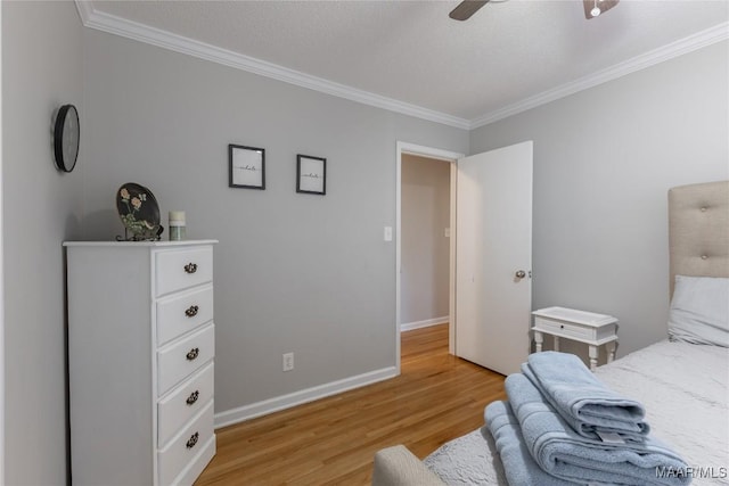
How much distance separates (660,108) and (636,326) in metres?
1.40

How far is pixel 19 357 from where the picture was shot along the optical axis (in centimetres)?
106

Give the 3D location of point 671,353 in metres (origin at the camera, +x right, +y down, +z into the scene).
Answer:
(1.40, 0.50, 1.55)

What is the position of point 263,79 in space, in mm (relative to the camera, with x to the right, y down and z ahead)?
(-677, -1101, 2287)

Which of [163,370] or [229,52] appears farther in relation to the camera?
[229,52]

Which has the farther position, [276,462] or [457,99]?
[457,99]

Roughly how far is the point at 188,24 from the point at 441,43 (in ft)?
4.65

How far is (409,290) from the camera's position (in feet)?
14.8

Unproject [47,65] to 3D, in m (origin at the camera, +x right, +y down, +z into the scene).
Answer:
(-1.20, -0.67, 1.29)

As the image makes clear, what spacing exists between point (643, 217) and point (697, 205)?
34cm

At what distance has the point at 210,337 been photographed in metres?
1.82

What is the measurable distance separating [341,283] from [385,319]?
551 millimetres

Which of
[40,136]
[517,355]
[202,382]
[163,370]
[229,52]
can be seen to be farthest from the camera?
[517,355]

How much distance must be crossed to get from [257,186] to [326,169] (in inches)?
21.2

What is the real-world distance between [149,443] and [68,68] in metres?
1.69

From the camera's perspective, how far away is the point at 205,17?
179cm

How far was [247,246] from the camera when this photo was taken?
223 centimetres

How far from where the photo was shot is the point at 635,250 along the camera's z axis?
2.25 metres

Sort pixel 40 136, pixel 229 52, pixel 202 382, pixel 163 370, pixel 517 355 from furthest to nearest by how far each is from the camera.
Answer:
pixel 517 355 > pixel 229 52 > pixel 202 382 > pixel 163 370 > pixel 40 136

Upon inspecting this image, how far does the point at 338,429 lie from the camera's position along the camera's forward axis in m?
2.12

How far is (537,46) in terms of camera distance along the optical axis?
6.68 feet

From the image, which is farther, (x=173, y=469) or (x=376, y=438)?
(x=376, y=438)

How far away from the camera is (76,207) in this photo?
169 centimetres
